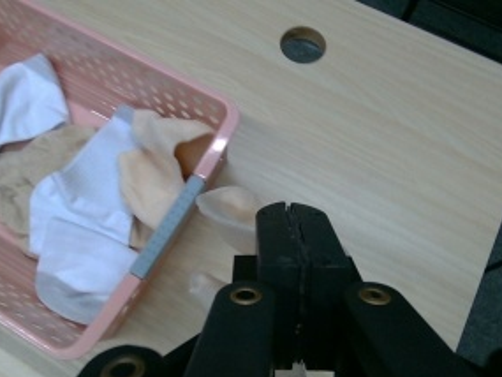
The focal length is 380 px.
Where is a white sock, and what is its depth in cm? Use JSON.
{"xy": [83, 268], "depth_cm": 31.5}
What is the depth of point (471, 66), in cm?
40.4
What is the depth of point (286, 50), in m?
0.413
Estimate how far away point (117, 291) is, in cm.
24.4
